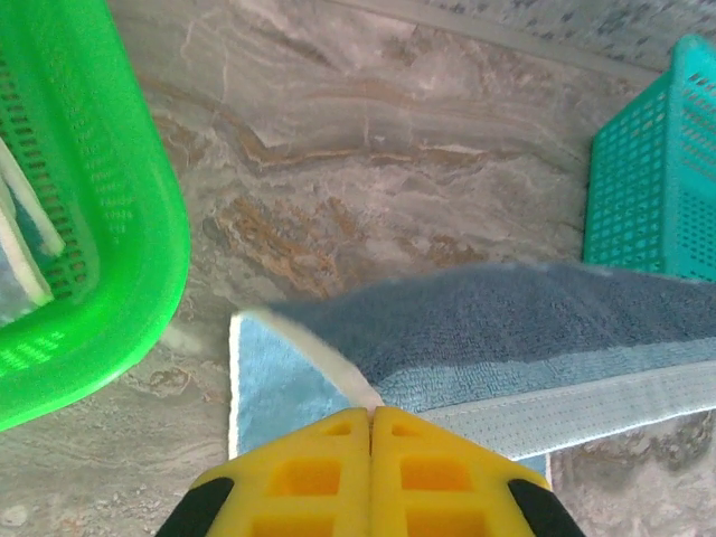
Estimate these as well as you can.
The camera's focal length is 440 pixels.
Q1. Which one is deeper in the image, the towel at <503, 336> or pixel <668, 308>?
A1. Looking at pixel <668, 308> and the towel at <503, 336>, the one further back is pixel <668, 308>.

Q2. Work out whether pixel <239, 391> or pixel <632, 473> is the more distant one.
A2. Comparing how far pixel <239, 391> and pixel <632, 473> are from the camera, the farther is pixel <632, 473>.

Q3. If you measured from the camera, would pixel <566, 126> or pixel <163, 405> be closer?
A3. Between pixel <163, 405> and pixel <566, 126>, the nearer to the camera turns out to be pixel <163, 405>.

Q4. What's nearer the camera in this picture, pixel <576, 450> or pixel <187, 239>?
A4. Between pixel <576, 450> and pixel <187, 239>, the lens is nearest to pixel <187, 239>.

Q5. The towel at <503, 336> to pixel <239, 391>, how far in centimeters?
A5. The real-world distance between the towel at <503, 336> and pixel <239, 391> is approximately 17.1 cm.

